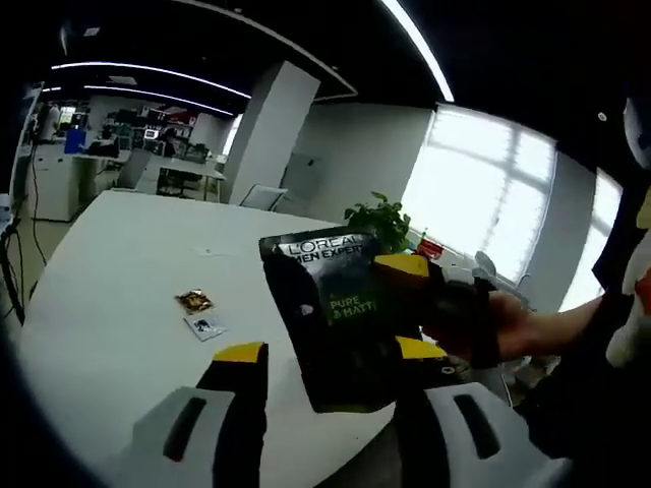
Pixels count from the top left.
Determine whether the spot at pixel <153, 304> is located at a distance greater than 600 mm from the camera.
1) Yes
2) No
2
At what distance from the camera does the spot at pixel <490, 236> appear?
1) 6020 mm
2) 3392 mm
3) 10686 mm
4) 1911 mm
4
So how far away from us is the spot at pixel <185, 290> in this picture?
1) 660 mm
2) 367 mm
2
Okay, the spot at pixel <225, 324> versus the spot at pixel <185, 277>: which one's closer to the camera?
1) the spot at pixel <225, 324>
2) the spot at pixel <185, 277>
1
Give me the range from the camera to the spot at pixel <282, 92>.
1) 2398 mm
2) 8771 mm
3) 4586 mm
1
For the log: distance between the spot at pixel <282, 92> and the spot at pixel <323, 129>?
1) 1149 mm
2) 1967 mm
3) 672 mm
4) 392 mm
1
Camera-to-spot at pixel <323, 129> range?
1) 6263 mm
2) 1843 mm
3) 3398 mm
3
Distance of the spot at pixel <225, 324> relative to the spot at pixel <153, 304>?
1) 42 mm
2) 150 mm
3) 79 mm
2
